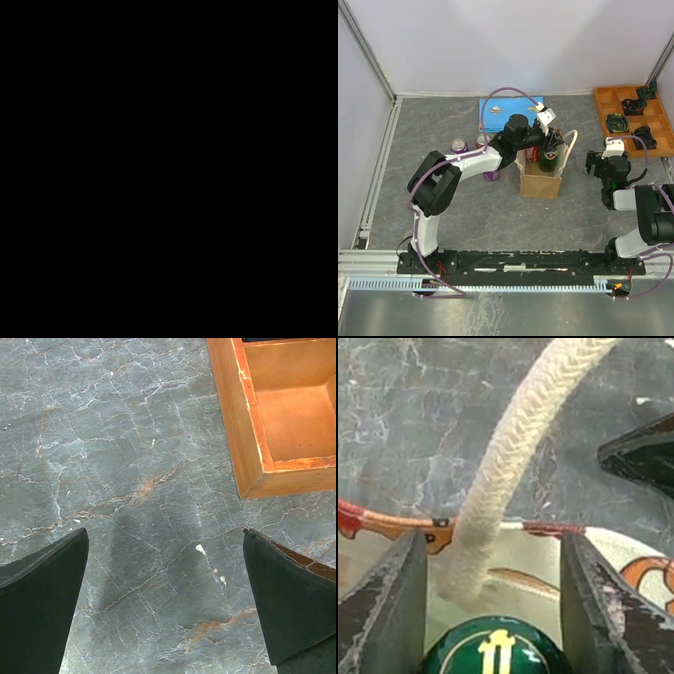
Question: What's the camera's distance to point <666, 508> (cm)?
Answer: 34.3

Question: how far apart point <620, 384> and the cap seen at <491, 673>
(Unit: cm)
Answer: 29.2

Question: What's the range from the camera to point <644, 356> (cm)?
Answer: 38.8

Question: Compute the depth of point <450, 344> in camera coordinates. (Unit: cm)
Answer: 38.2

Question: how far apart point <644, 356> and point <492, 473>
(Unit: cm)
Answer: 26.9

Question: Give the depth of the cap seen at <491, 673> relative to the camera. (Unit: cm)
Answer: 10.9

